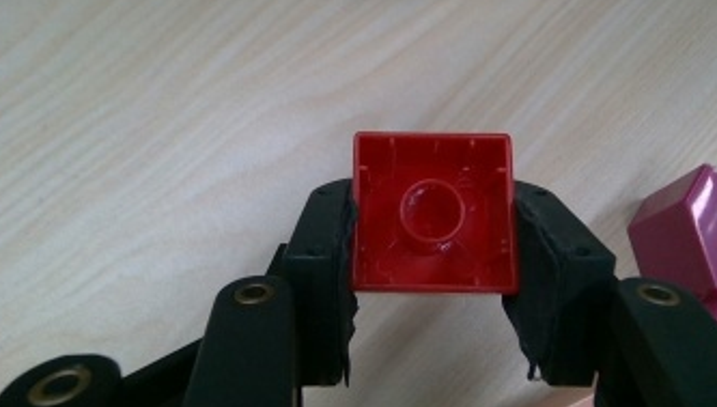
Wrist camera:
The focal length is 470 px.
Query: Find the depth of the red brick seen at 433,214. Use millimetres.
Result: 98 mm
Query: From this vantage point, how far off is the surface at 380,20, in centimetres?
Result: 17.3 cm
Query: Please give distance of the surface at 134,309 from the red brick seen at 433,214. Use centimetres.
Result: 10.3 cm
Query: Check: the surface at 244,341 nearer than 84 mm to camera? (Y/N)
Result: Y
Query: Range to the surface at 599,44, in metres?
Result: 0.163 m
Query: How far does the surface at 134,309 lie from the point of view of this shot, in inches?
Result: 5.9 in
